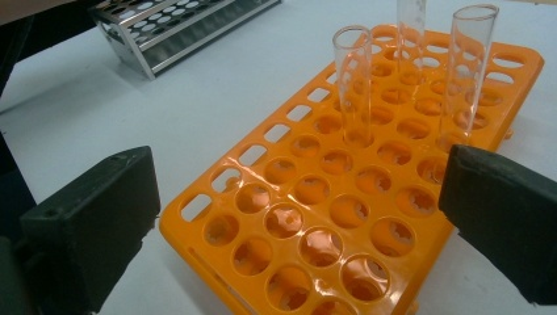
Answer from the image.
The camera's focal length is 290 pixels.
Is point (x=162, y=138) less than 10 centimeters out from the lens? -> No.
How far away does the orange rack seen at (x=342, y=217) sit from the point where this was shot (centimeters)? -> ~14.1 centimeters.
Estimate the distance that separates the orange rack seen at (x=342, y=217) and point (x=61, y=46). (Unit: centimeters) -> ~57.5 centimeters.
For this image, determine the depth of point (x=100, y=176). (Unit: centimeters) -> ~6.9 centimeters.
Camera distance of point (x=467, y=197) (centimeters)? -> ~7.5 centimeters.
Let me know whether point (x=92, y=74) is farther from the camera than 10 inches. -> Yes.
